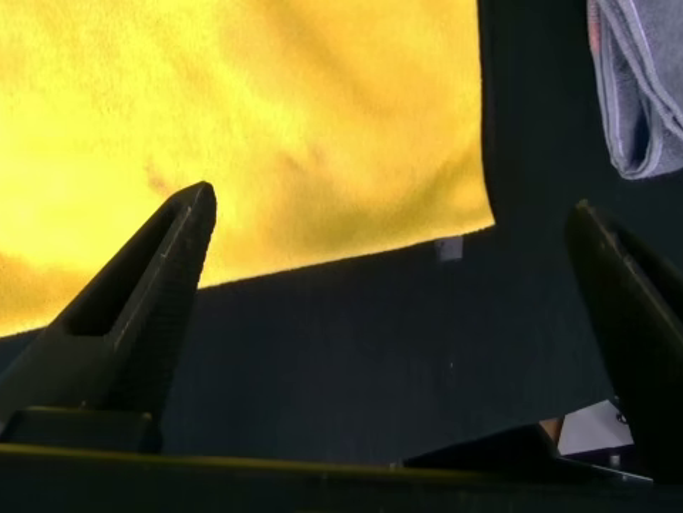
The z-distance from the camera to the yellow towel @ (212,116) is 22.1 centimeters.
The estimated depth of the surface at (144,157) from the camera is 22.0 centimeters.
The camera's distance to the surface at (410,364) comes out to 31.9 centimeters.
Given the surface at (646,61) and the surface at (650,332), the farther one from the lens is the surface at (646,61).
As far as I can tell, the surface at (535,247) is 30.7 centimeters from the camera.
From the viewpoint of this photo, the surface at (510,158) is 27.9 centimeters away.
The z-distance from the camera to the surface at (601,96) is 27.4 centimeters.
